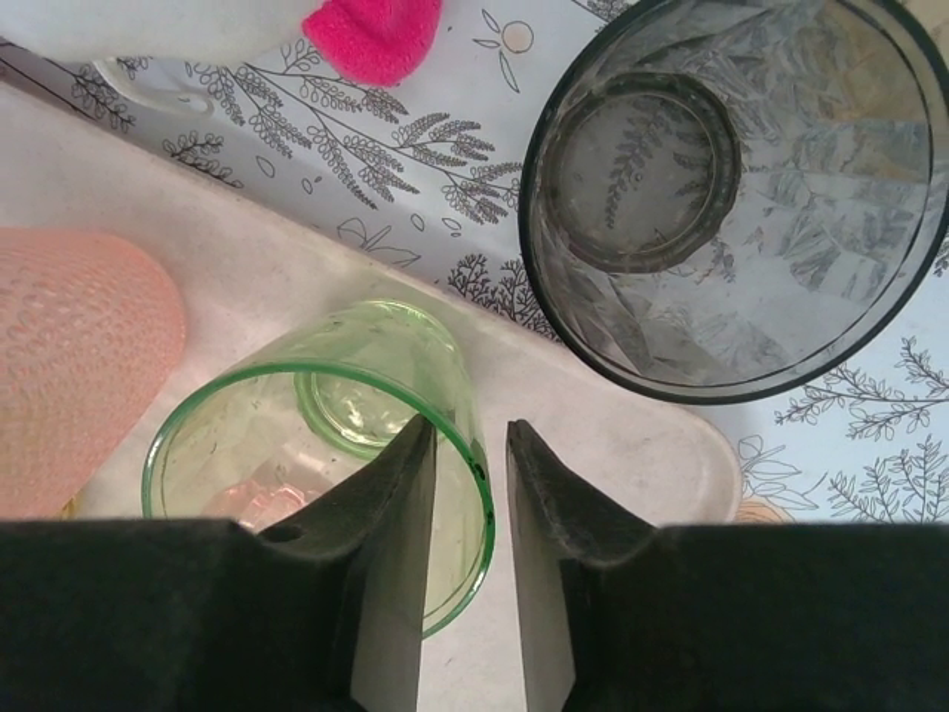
**Question:** A person stands across from the camera looking straight at it. To that person, is the pink tumbler on the right or left side of the plush toy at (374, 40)?
**Answer:** right

**Question:** Suppose someone nudged the pink tumbler farther from the gripper. In the camera's view, would it shift right or left?
**Answer:** left

**Question:** Picture a shutter sliding up over the image from the bottom. Which gets covered first: the plush toy or the pink tumbler?
**Answer:** the pink tumbler

**Question:** If a loop walks image rows from top to bottom, which of the plush toy or the pink tumbler does it hit first?
**Answer:** the plush toy

